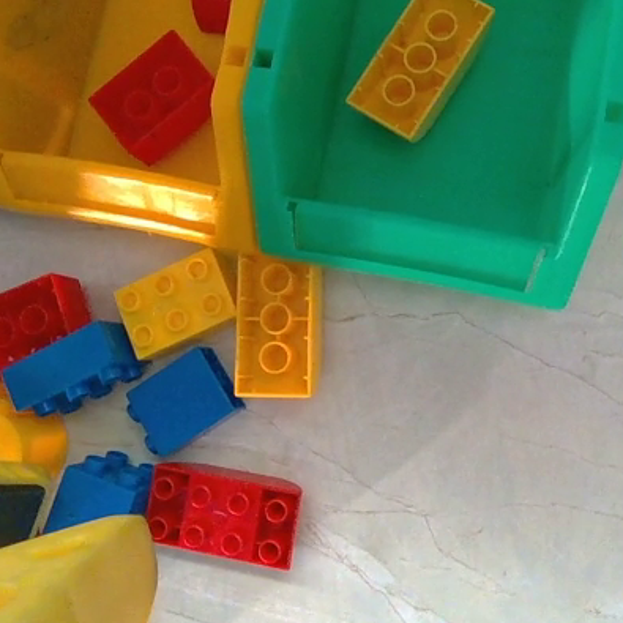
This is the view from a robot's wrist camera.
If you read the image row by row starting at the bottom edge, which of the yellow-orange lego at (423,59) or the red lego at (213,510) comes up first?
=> the red lego
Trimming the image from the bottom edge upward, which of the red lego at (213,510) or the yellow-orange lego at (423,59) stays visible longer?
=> the yellow-orange lego
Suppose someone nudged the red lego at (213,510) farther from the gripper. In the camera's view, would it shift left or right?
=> left
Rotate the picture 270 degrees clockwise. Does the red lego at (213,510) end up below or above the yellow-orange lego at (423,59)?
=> below
